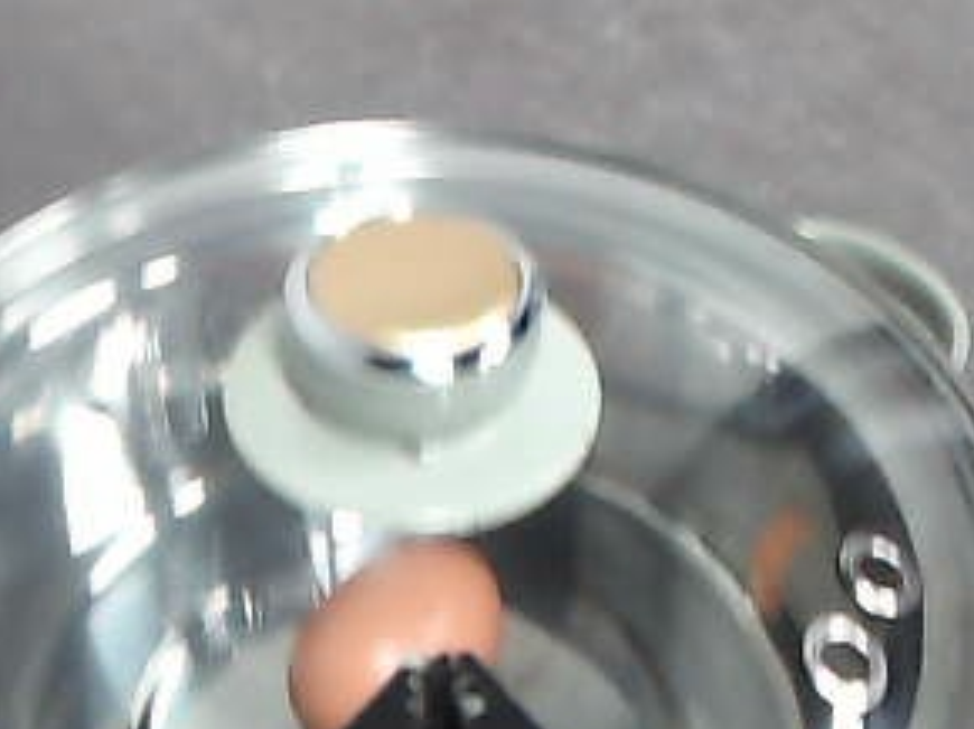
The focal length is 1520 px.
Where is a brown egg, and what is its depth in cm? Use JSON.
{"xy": [394, 626], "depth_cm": 29.3}
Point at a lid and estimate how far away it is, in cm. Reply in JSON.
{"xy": [686, 431], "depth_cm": 37.9}
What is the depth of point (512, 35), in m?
0.67
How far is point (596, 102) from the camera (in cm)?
63.2
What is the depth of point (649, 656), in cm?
41.1
